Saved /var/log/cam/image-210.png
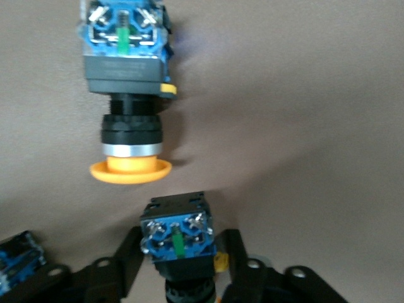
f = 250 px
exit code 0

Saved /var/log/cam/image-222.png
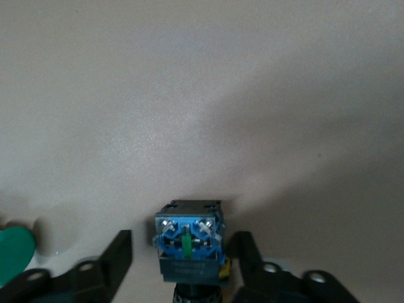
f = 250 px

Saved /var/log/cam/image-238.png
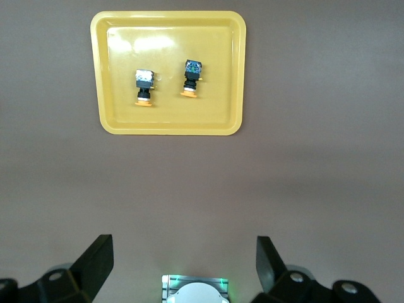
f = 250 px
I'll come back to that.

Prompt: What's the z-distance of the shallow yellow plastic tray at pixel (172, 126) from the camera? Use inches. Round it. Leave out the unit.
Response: 23

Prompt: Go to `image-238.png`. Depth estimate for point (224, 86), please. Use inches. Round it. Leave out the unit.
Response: 23

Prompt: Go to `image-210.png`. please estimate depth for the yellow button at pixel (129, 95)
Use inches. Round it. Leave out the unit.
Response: 4

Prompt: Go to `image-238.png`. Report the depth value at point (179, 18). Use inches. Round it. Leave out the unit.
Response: 21

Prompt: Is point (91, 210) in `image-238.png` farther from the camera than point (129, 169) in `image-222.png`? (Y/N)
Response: Y

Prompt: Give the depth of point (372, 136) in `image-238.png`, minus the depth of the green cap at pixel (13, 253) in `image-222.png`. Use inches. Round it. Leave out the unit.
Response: 17

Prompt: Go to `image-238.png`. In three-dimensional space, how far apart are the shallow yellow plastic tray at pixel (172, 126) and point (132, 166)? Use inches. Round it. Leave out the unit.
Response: 6

